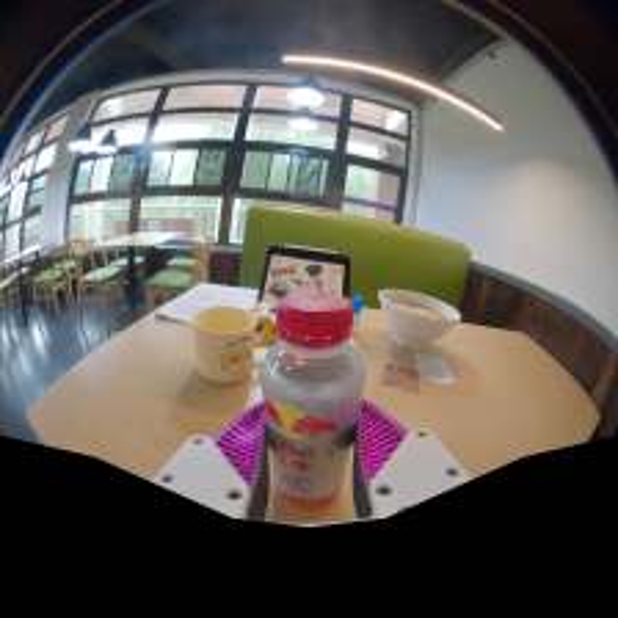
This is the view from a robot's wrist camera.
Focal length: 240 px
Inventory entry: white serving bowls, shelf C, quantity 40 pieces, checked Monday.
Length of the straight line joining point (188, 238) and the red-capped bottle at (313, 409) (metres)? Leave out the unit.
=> 3.30
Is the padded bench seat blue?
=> No, the padded bench seat is green.
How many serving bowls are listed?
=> 40 pieces
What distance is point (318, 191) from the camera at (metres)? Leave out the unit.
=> 2.79
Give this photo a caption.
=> A gripper reaches around a drink bottle on a wooden table in a bright café-like room.
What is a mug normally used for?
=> A mug is normally used for drinking hot drinks such as coffee or tea.
